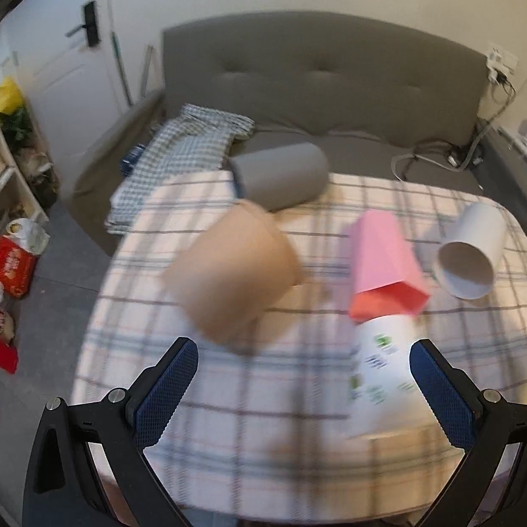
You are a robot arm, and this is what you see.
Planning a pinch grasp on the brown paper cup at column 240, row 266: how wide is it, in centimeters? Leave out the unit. 8.2
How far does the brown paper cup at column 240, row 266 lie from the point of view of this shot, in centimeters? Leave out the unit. 16.7
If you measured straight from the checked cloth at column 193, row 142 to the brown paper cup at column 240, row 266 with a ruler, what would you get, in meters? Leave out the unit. 0.664
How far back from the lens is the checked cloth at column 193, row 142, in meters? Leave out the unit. 0.650
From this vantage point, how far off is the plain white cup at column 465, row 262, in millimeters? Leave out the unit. 253
